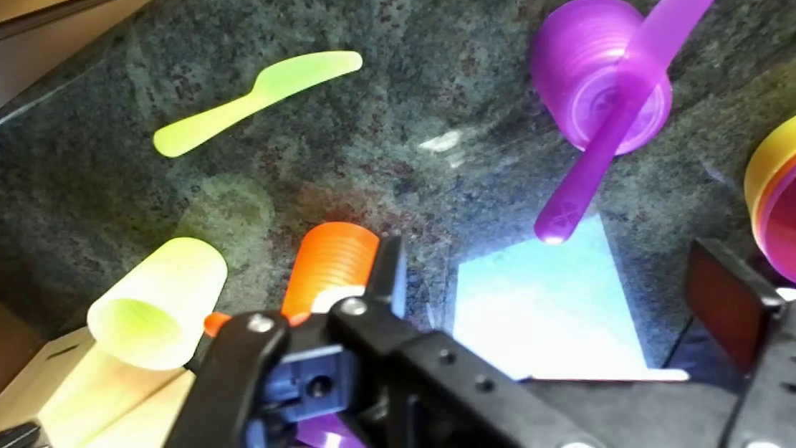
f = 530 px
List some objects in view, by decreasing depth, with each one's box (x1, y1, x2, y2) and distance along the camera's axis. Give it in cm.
- yellow-green plastic cup: [87, 237, 227, 371]; 40.2 cm
- orange plastic cup: [282, 222, 379, 325]; 39.5 cm
- yellow-green plastic knife: [153, 51, 363, 158]; 36.0 cm

